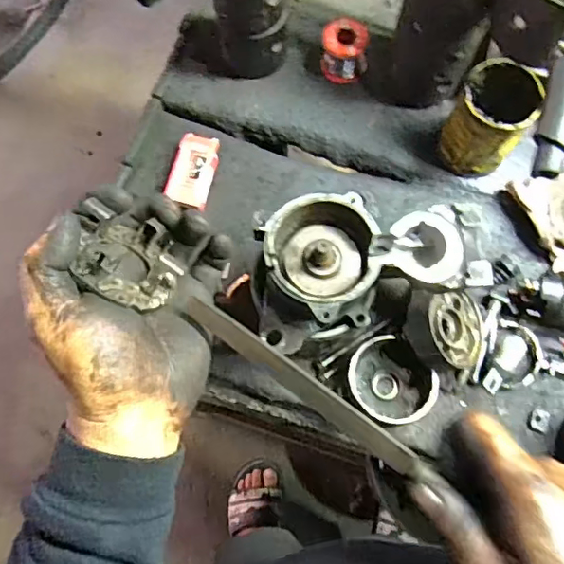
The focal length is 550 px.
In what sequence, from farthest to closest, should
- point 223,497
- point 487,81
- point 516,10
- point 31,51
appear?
point 31,51, point 223,497, point 487,81, point 516,10

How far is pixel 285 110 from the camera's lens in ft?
2.047

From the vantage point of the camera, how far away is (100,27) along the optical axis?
60.82 inches

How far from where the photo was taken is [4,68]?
4.859 feet

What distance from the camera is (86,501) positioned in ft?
0.907

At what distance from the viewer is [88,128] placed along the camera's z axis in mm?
1317

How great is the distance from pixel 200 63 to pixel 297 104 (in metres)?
0.126

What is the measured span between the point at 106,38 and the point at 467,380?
1.474 metres

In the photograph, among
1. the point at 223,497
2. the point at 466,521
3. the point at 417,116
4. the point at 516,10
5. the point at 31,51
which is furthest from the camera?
the point at 31,51

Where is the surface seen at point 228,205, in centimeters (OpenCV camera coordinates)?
(-5.8, -8.5, 59.9)

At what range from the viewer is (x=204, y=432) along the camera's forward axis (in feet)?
4.098

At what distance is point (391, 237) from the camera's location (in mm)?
421

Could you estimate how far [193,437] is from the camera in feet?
4.090

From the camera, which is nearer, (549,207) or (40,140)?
(549,207)

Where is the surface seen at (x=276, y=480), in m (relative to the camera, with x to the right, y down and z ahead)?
(-0.011, 0.419, 1.207)

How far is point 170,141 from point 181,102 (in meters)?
0.048

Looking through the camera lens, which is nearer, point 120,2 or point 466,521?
point 466,521

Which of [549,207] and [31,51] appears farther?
[31,51]

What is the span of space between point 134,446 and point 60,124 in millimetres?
1186

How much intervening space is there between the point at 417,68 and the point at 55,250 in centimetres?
43.2

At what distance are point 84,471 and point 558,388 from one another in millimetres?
470

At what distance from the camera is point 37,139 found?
1289mm

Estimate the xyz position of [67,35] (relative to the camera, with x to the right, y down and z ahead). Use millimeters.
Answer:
(-601, -694, 1501)
